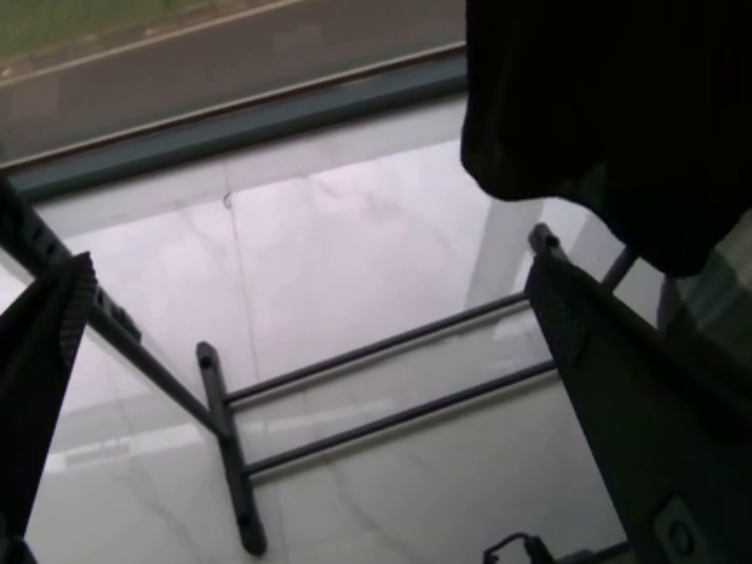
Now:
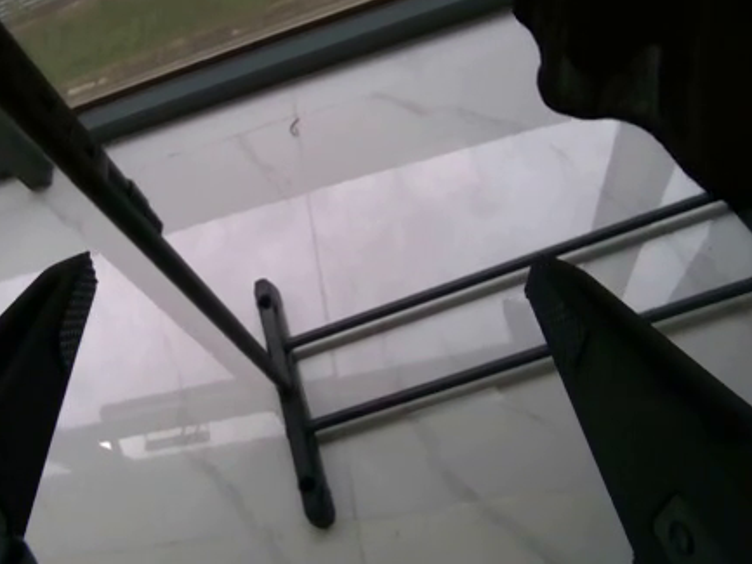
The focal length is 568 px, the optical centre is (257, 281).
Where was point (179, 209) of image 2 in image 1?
[120, 270]
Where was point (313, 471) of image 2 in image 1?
[248, 509]
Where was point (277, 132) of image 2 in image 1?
[211, 203]
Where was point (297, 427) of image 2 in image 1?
[235, 472]
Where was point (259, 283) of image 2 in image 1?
[200, 345]
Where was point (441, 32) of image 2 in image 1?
[354, 121]
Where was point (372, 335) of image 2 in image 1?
[296, 392]
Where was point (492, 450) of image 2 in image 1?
[389, 488]
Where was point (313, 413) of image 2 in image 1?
[248, 460]
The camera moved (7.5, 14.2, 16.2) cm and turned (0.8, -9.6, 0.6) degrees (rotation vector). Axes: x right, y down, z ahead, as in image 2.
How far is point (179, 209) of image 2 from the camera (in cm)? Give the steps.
Match in image 1: (120, 270)
Lens distortion: small
With the camera's turn undone = (120, 270) rotated by (-0.8, 9.6, -0.6) degrees = (218, 279)
Parallax in y = 279 - 209 = 70 px
Pixels from centre = 279 - 281 = -2 px
Depth = (focal length · move down - pixels from centre · move ahead) / parallax = (568 · 14.2 - (-2) · 16.2) / 70 = (8065.6 - (-32.4)) / 70 = 8098 / 70 = 115.7 cm
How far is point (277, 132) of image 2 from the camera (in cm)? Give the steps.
Match in image 1: (211, 203)
Lens distortion: small
With the camera's turn undone = (211, 203) rotated by (-0.8, 9.6, -0.6) degrees = (306, 211)
Parallax in y = 211 - 132 = 79 px
Pixels from centre = 211 - 281 = -70 px
Depth = (focal length · move down - pixels from centre · move ahead) / parallax = (568 · 14.2 - (-70) · 16.2) / 79 = (8065.6 - (-1134)) / 79 = 9199.6 / 79 = 116.5 cm
